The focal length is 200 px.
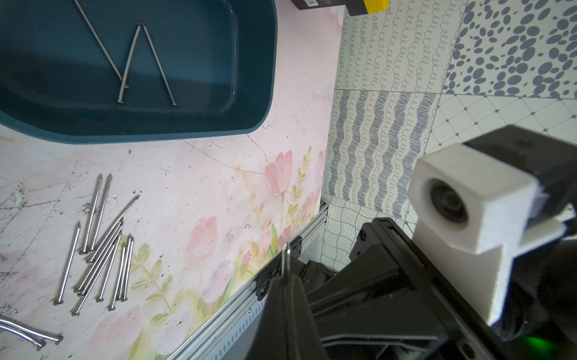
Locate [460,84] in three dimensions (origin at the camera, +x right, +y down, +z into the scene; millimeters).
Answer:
(430, -207, 492)

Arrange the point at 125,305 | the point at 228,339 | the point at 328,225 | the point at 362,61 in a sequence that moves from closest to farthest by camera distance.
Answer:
the point at 125,305 → the point at 228,339 → the point at 362,61 → the point at 328,225

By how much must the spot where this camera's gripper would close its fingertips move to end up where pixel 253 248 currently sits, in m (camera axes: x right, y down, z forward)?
(-0.068, 0.101, 0.351)

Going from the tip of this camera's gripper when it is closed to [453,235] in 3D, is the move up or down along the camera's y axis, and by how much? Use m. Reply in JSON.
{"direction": "up", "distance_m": 0.027}

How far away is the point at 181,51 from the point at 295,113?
0.876 feet

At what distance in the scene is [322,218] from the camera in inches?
30.65

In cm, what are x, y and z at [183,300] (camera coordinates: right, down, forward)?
(-15.9, 18.4, 31.8)

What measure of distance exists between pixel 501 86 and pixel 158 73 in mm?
672

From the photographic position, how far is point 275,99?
1.272 ft

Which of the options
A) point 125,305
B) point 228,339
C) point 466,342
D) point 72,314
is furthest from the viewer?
point 228,339

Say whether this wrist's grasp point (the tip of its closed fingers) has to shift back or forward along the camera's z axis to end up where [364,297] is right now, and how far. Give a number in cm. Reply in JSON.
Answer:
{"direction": "forward", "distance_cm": 2.6}

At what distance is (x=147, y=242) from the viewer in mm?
251

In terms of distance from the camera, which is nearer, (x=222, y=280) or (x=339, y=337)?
(x=339, y=337)

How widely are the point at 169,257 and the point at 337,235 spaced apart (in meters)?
0.66

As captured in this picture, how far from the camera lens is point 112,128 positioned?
0.16 meters

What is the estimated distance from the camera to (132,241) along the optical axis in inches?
9.26

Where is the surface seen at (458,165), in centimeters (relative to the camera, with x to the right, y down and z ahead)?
(6.9, -0.4, 8.0)

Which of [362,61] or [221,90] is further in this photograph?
[362,61]

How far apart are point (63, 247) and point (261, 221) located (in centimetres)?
30.1

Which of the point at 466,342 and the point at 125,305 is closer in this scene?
the point at 466,342

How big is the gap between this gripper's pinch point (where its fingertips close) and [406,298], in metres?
0.07

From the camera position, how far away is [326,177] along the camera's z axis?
0.78 m

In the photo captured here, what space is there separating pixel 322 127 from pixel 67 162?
52.7 cm

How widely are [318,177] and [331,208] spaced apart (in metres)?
0.20

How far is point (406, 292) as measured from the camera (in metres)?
0.11

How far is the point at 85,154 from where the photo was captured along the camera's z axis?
7.30 inches

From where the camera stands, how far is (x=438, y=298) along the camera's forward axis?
0.11 m
